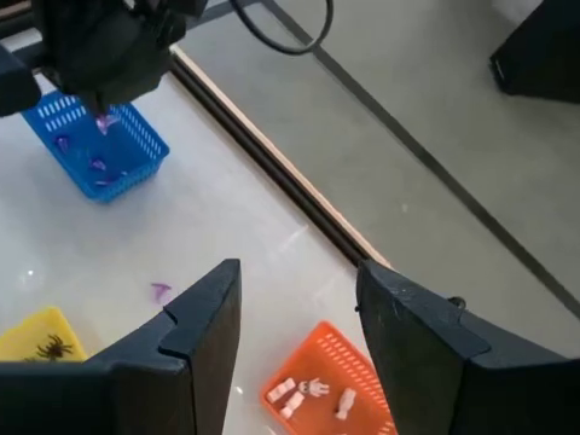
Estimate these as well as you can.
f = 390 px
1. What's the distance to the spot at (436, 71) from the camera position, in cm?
approximately 207.7 centimetres
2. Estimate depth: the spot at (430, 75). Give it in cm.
approximately 205.3 centimetres
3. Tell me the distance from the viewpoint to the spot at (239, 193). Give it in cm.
approximately 54.4 centimetres
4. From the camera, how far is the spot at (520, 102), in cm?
approximately 214.0 centimetres
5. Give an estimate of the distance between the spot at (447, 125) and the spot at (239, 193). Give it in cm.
approximately 167.4 centimetres
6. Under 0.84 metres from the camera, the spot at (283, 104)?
no
